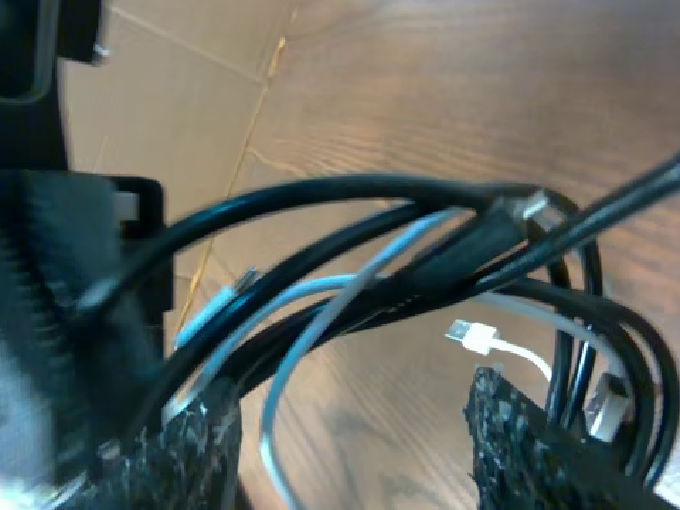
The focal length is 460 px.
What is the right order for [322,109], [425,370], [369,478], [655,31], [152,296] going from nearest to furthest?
[152,296] → [655,31] → [425,370] → [369,478] → [322,109]

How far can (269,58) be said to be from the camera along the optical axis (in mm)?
800

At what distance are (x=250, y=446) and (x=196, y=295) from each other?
367 millimetres

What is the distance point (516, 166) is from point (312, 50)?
46.2 centimetres

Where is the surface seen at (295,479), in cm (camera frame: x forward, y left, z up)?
(48.5, 4.7, -23.7)

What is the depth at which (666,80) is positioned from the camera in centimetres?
27.6

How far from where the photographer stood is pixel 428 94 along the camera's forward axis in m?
0.454

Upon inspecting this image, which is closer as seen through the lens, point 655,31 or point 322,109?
point 655,31

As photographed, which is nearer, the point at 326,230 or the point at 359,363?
the point at 359,363

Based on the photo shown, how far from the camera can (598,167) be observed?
298 mm

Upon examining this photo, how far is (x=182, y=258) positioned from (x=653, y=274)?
29.77 inches

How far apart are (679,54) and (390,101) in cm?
28.0

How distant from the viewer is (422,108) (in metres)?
0.457

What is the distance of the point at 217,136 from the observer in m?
0.800

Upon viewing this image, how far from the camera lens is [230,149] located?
82.0 centimetres

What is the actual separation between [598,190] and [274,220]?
0.454 metres

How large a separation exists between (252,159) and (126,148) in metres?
0.199

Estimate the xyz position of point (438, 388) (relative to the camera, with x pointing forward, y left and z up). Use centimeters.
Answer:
(36.1, -7.7, -10.5)

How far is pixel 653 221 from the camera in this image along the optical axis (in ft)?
0.866

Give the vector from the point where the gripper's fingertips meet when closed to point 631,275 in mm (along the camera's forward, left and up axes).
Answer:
(172, -171, 22)

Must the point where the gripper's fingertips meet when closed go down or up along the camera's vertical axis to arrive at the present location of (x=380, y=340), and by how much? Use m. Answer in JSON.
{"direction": "down", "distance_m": 0.045}

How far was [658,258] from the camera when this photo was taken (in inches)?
10.14

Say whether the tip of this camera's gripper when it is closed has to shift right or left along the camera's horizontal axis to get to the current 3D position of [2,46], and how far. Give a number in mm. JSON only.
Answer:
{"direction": "left", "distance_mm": 77}

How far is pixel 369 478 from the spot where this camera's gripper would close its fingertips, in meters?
0.345

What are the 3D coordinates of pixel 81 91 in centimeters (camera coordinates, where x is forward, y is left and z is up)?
(67.1, 37.9, 24.0)

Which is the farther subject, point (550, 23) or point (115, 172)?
point (115, 172)

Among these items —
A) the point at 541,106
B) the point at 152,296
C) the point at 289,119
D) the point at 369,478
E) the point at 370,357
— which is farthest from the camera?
the point at 289,119
